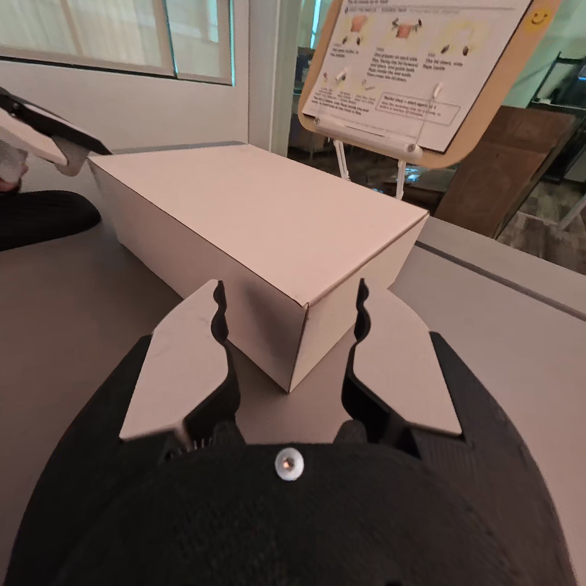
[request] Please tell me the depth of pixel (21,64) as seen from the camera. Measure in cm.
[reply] 175.8
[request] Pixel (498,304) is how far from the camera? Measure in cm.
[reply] 34.4
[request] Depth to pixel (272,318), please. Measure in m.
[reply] 0.167
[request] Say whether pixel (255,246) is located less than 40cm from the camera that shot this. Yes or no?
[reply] yes
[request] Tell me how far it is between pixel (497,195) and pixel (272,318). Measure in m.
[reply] 2.838
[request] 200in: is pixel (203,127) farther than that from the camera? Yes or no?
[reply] no
